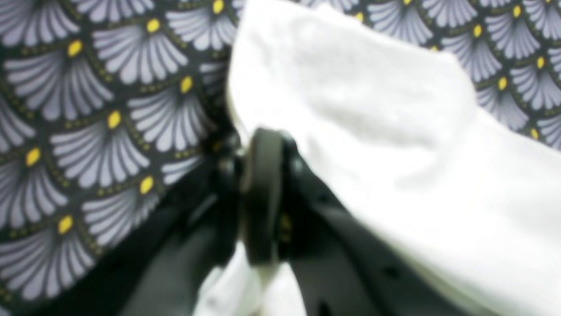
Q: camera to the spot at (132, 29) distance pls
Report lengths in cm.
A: 10.7 cm.
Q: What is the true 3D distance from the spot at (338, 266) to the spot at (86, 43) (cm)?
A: 10.6 cm.
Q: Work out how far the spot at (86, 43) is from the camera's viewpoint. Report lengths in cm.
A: 10.3 cm.
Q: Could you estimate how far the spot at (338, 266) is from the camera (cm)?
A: 7.1 cm.
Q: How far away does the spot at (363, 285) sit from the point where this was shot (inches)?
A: 2.4 in.
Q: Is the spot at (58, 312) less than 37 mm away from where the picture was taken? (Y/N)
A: N.
